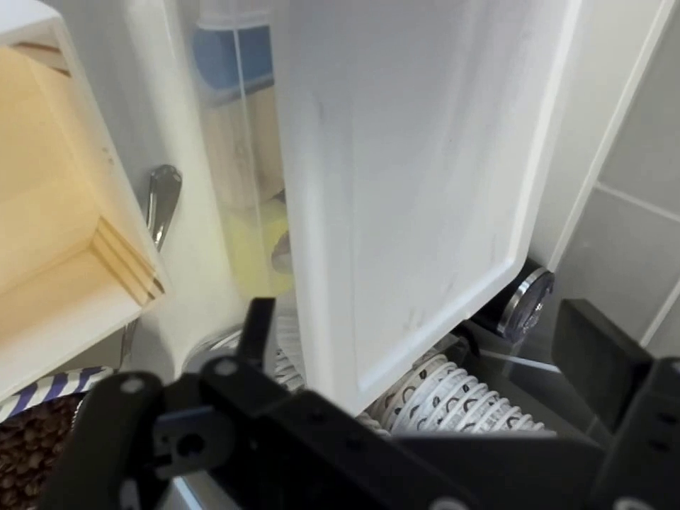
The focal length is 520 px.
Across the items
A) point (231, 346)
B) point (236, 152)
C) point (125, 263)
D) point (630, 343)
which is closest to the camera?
point (630, 343)

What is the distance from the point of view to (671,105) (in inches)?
16.66

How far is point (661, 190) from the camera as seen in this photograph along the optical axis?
0.447 metres

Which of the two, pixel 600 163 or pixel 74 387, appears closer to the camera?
pixel 74 387

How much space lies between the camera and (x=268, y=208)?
0.352 m

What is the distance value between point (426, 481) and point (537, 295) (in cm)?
46.0

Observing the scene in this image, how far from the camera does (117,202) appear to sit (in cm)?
22.2

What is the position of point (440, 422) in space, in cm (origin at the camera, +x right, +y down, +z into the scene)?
(7.0, 11.7, 36.5)

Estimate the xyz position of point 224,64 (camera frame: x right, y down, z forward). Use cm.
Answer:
(-6.2, -10.2, 27.5)

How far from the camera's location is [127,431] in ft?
0.301

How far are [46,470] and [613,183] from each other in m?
0.491

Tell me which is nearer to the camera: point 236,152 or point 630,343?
point 630,343

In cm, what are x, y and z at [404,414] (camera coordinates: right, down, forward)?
(4.6, 11.3, 37.2)

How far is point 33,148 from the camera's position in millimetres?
228

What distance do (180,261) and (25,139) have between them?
4.64 inches

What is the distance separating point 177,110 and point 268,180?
8.4 cm

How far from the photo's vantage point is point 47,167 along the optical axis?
9.30 inches

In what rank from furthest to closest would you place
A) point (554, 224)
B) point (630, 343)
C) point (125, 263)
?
1. point (554, 224)
2. point (125, 263)
3. point (630, 343)

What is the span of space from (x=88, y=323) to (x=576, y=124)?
1.416ft

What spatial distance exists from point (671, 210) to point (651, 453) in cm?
43.4

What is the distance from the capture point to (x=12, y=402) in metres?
0.242

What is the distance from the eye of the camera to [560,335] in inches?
6.26

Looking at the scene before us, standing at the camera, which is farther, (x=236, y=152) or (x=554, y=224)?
(x=554, y=224)
